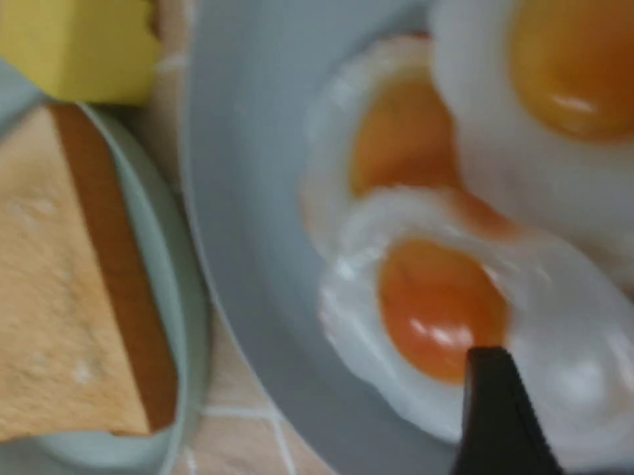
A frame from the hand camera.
Q1. Along the viewing direction, how far away is the surface at (623, 165)? Tell me briefly.
A1. The surface at (623, 165) is at a depth of 12.2 cm.

Q2. Roughly how far is the surface at (522, 446) from the surface at (86, 76) in the actual scene? Reply in plain English.
A2. Straight-line distance, the surface at (522, 446) to the surface at (86, 76): 17.3 cm.

Q3. How far is the surface at (86, 76) from me, looking through this camera? Use a full sentence.
A3. Along the camera's viewing axis, the surface at (86, 76) is 19.5 cm out.

Q4. does the surface at (178, 132) exceed 9.6 cm in distance from the camera
Write 1 for yes and 0 for no.
A4. 1

Q5. What's the depth to the surface at (359, 296)? Tell me briefly.
A5. The surface at (359, 296) sits 16.5 cm from the camera.

Q6. I want to know how far the surface at (522, 446) is from the camera. Use a full sentence.
A6. Judging by eye, the surface at (522, 446) is 7.6 cm from the camera.

Q7. please estimate depth for the surface at (417, 253)
Use a full sentence.
A7. Looking through the camera, the surface at (417, 253) is about 14.1 cm away.

